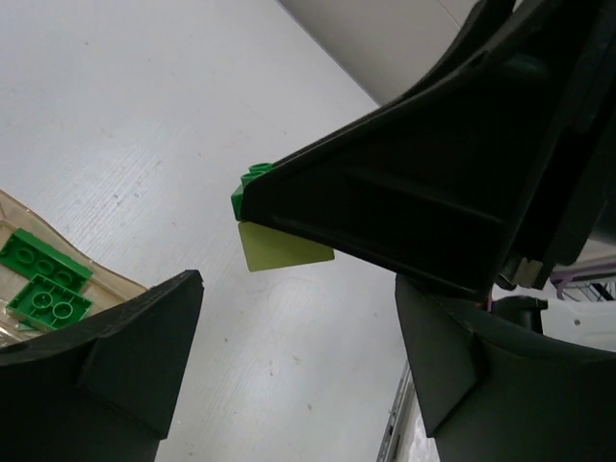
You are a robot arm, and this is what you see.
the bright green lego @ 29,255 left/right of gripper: left
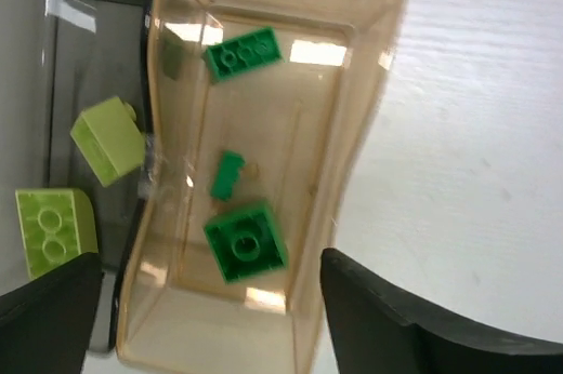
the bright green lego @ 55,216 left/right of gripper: left
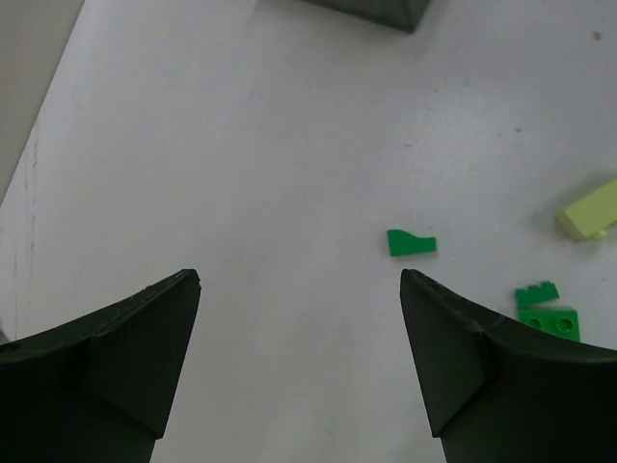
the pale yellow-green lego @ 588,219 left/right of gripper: right
